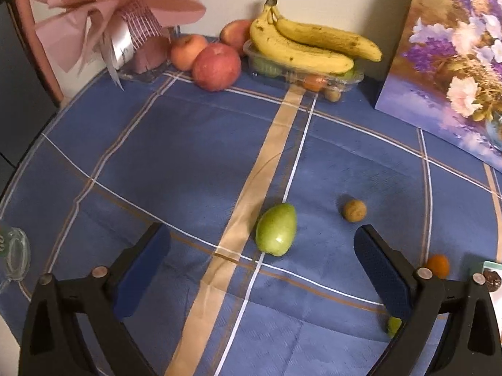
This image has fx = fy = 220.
Query: will need to grip the green pear near (x=277, y=223), how wide is it
1) 69 mm
2) 134 mm
3) 36 mm
Result: 3
Query: Which sits in front relative to the camera, the red fruit near (x=216, y=65) or the green pear near (x=277, y=223)?
1) the green pear
2) the red fruit
Result: 1
